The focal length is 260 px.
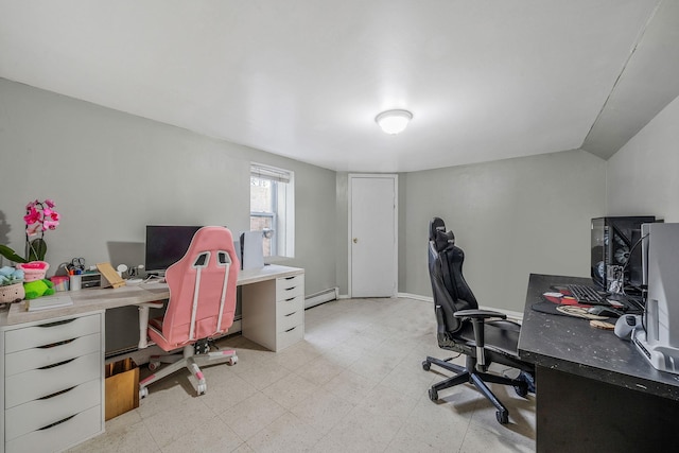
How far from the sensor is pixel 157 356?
7.34 ft

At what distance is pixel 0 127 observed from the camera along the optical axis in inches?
67.1

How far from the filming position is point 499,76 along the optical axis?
5.38ft

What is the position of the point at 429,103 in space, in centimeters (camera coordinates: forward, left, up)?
(200, -70, 96)

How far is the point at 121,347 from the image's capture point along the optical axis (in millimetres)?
2133

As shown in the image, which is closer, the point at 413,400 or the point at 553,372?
the point at 553,372

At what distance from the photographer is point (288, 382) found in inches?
81.0

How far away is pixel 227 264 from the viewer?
1921 millimetres

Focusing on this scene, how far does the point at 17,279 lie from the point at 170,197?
45.2 inches

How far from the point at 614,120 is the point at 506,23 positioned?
170 cm

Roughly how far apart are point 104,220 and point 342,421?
7.80 feet

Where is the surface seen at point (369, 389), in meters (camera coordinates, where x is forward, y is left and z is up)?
(1.97, -0.23, -1.25)

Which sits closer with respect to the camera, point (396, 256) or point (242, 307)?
point (242, 307)

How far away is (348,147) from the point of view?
10.3 ft

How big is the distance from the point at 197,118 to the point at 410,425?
2.89 metres

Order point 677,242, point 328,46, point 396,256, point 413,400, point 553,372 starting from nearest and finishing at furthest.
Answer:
point 677,242
point 553,372
point 328,46
point 413,400
point 396,256

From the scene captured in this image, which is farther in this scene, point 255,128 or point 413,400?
point 255,128

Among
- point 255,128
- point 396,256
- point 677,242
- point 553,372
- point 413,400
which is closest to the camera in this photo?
point 677,242

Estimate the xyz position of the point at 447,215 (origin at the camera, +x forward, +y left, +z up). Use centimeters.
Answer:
(409, -172, 17)

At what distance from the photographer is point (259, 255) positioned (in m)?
2.91

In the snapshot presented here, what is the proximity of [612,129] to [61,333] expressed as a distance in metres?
4.31

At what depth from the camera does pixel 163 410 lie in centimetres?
174

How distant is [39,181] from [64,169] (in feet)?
0.54
